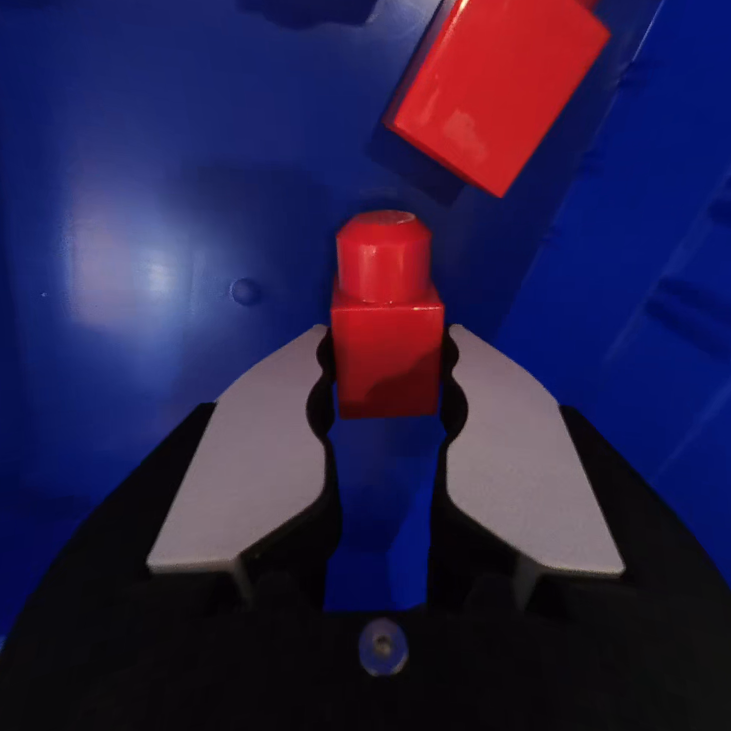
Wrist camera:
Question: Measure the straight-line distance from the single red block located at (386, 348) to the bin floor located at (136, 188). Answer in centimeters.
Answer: It's about 8.6cm.

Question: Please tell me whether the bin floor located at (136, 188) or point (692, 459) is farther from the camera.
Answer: It would be the bin floor located at (136, 188).

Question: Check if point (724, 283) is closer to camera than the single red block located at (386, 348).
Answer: Yes.

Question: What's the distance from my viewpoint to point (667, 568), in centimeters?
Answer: It's roughly 6.0cm from the lens.

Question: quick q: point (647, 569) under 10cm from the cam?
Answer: Yes.

